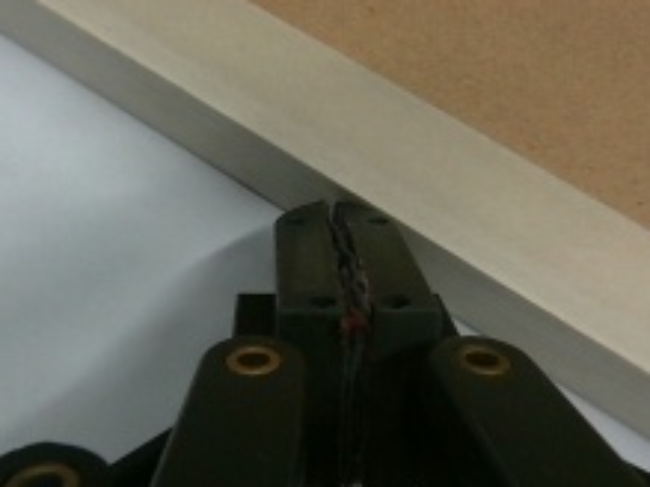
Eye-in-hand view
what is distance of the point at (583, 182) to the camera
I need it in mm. 155 millimetres
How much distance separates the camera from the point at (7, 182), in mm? 140 millimetres
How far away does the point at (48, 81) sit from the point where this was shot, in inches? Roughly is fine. 6 inches
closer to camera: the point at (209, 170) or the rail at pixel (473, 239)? the rail at pixel (473, 239)
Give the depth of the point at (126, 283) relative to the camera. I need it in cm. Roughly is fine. 13 centimetres
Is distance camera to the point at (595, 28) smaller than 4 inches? no
